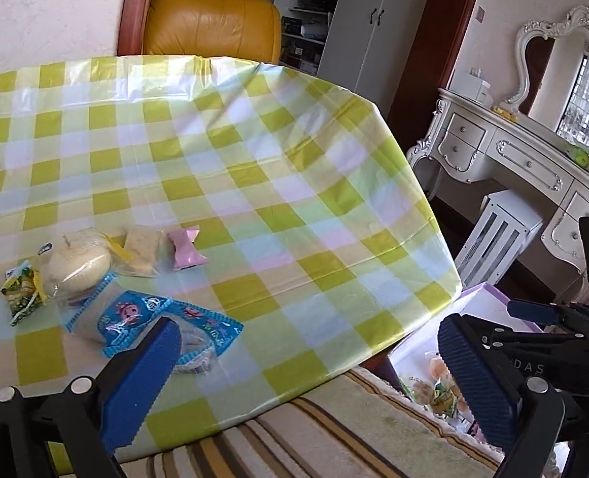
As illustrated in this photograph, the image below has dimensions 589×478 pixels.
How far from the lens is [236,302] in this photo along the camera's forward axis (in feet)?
1.02

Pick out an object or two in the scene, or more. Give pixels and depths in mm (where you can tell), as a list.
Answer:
- checked tablecloth (218, 158): 511 mm
- pink sachet (187, 247): 316 mm
- small green-and-yellow packet (23, 293)
- blue cartoon packet (142, 318): 229 mm
- beige biscuit pack (142, 250): 313 mm

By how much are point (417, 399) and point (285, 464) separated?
0.29 m

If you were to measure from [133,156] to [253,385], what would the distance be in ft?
1.37

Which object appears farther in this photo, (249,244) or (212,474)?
(249,244)

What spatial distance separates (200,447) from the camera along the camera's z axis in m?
0.19

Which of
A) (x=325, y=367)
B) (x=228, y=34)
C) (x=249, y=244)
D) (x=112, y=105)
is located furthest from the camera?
(x=228, y=34)

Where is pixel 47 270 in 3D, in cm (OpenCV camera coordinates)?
(-23.4, 3.1, 22.6)

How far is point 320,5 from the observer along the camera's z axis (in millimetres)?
2428

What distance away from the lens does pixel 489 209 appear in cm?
110.1

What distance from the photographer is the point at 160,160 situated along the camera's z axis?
48.1cm

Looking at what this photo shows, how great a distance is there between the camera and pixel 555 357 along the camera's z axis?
0.397 ft

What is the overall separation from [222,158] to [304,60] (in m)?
2.41

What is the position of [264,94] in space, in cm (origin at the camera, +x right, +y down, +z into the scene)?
(-6.7, -30.3, 60.7)

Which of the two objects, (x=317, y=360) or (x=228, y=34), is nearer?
(x=317, y=360)

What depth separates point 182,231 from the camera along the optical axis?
0.34 m

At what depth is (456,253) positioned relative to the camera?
1.61 metres

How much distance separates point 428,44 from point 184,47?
1249 millimetres
